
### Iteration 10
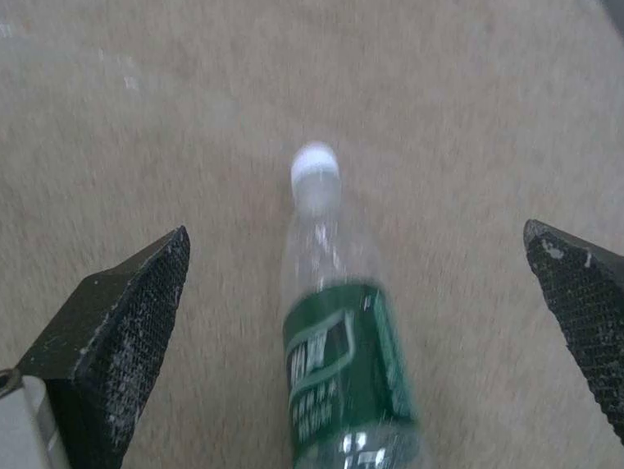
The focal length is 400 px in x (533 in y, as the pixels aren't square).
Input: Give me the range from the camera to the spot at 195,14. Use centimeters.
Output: 39.6

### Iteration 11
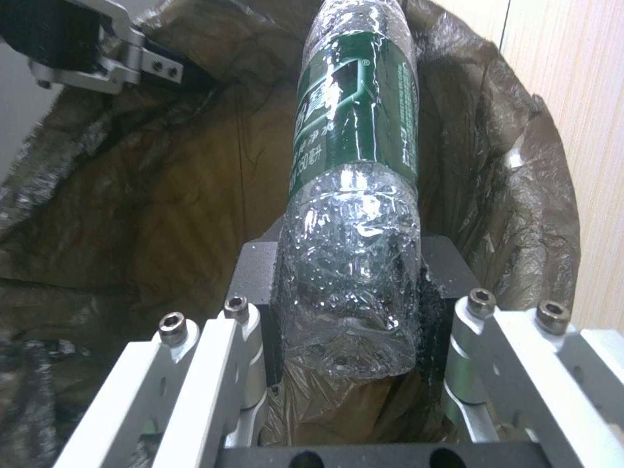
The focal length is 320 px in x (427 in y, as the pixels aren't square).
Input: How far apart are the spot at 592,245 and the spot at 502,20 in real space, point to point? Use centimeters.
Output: 51.3
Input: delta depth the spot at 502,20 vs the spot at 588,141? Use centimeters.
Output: 16.0
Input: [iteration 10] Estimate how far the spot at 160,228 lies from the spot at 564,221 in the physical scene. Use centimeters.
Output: 34.4
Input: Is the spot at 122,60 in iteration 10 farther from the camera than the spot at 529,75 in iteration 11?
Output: nope
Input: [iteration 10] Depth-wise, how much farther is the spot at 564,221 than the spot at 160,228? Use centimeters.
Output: 9.7
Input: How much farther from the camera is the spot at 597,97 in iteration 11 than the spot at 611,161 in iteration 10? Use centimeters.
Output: 28.8
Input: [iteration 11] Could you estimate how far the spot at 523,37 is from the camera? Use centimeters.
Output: 83.8
